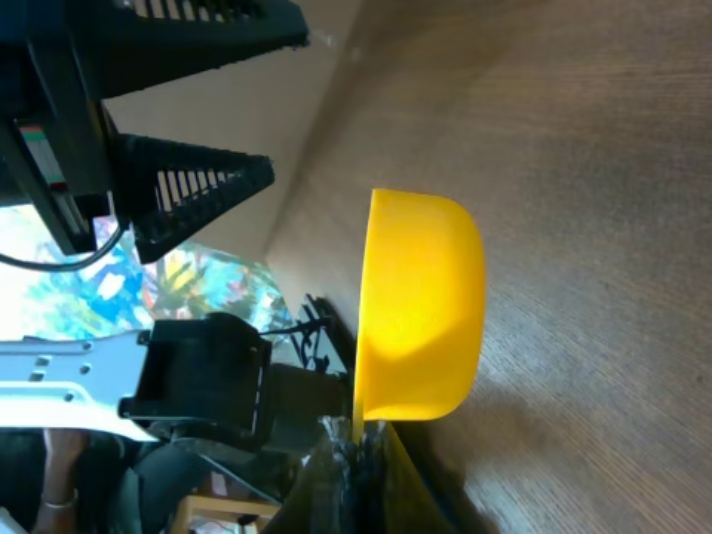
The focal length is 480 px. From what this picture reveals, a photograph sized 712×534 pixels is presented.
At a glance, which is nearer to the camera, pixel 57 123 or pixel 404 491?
pixel 404 491

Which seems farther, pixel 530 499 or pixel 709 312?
pixel 530 499

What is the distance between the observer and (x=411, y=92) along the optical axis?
508 millimetres

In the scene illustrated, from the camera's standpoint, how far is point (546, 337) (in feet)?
0.836

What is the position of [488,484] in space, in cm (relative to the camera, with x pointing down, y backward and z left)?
(11.9, -26.0, -7.3)

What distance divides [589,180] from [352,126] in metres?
0.442

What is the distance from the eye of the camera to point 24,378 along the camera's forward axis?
1.010 feet

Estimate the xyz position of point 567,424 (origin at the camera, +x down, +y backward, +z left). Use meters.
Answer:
(0.076, -0.228, -0.102)

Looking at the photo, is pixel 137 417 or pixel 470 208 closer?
pixel 137 417

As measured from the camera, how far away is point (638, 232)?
224 mm

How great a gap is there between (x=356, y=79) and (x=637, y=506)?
64.2 cm

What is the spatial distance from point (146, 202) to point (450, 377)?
0.187m

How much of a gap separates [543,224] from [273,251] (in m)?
0.607

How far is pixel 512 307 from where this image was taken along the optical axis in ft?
0.932

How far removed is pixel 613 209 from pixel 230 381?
9.46 inches

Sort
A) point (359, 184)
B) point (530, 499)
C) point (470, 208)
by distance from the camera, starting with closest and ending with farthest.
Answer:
point (530, 499)
point (470, 208)
point (359, 184)

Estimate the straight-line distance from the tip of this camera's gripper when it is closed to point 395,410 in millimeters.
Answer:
12

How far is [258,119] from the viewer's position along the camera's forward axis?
0.844m

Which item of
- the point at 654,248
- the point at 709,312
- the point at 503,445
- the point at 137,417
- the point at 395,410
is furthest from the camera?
the point at 137,417

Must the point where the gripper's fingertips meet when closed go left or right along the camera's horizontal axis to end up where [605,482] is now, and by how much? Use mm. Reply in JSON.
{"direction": "right", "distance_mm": 105}

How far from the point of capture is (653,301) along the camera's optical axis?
208 millimetres

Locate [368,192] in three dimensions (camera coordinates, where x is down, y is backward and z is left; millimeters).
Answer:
(-83, -533, -14)

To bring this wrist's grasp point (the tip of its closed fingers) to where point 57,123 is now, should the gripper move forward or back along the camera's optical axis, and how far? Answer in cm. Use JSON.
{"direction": "forward", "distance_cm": 4.6}

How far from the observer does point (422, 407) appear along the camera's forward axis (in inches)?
4.14

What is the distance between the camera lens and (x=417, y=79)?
0.507 metres

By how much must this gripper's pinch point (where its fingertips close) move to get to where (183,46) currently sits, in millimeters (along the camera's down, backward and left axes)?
(-99, -47, 53)

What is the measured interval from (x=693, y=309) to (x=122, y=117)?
32.55 inches
